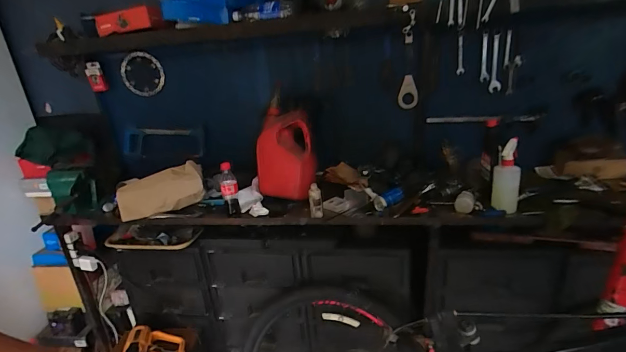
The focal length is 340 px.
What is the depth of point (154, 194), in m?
1.242
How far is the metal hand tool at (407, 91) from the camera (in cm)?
130.1
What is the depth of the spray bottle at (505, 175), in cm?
105.0
